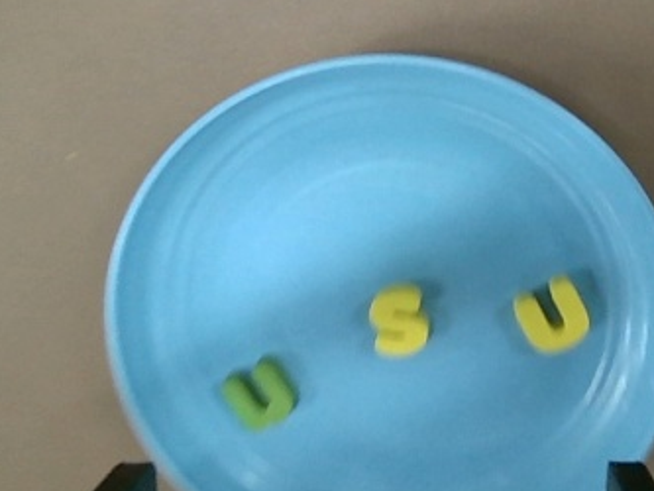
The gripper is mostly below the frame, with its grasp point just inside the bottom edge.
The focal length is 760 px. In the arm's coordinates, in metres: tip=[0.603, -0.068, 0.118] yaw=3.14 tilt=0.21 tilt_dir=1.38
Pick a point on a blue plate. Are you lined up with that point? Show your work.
Blue plate: at (389, 205)
Going straight down, the gripper lands at: (416, 270)
Offset right in the picture ≈ -0.009 m
Offset up in the picture ≈ 0.024 m
Picture right, in the arm's axes = (cos(yaw), sin(yaw)) = (cos(3.14), sin(3.14)) = (-1.000, 0.002)
Picture up, in the arm's axes = (-sin(yaw), cos(yaw)) = (-0.002, -1.000)
Move = offset right · picture right + offset up · picture up = -0.009 · (-1.000, 0.002) + 0.024 · (-0.002, -1.000) = (0.009, -0.024) m
Target = tip + move = (0.603, -0.068) + (0.009, -0.024) = (0.612, -0.092) m
Length of the move = √(0.009² + (-0.024)²) = 0.026 m
Lined up (within 0.02 m)? 0.026 ≥ 0.02, so no
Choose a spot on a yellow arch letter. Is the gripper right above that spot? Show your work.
Yellow arch letter: at (554, 315)
Going straight down, the gripper lands at: (416, 270)
Offset right in the picture ≈ 0.049 m
Offset up in the picture ≈ -0.017 m
Picture right, in the arm's axes = (cos(yaw), sin(yaw)) = (cos(3.14), sin(3.14)) = (-1.000, 0.002)
Picture up, in the arm's axes = (-sin(yaw), cos(yaw)) = (-0.002, -1.000)
Move = offset right · picture right + offset up · picture up = 0.049 · (-1.000, 0.002) + (-0.017) · (-0.002, -1.000) = (-0.049, 0.017) m
Target = tip + move = (0.603, -0.068) + (-0.049, 0.017) = (0.554, -0.051) m
Length of the move = √((-0.049)² + 0.017²) = 0.052 m
Lined up (within 0.02 m)? 0.052 ≥ 0.02, so no
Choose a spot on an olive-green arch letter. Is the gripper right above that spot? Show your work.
Olive-green arch letter: at (260, 395)
Going straight down, the gripper lands at: (416, 270)
Offset right in the picture ≈ -0.061 m
Offset up in the picture ≈ -0.050 m
Picture right, in the arm's axes = (cos(yaw), sin(yaw)) = (cos(3.14), sin(3.14)) = (-1.000, 0.002)
Picture up, in the arm's axes = (-sin(yaw), cos(yaw)) = (-0.002, -1.000)
Move = offset right · picture right + offset up · picture up = -0.061 · (-1.000, 0.002) + (-0.050) · (-0.002, -1.000) = (0.061, 0.050) m
Target = tip + move = (0.603, -0.068) + (0.061, 0.050) = (0.664, -0.018) m
Length of the move = √(0.061² + 0.050²) = 0.079 m
Lined up (within 0.02 m)? 0.079 ≥ 0.02, so no
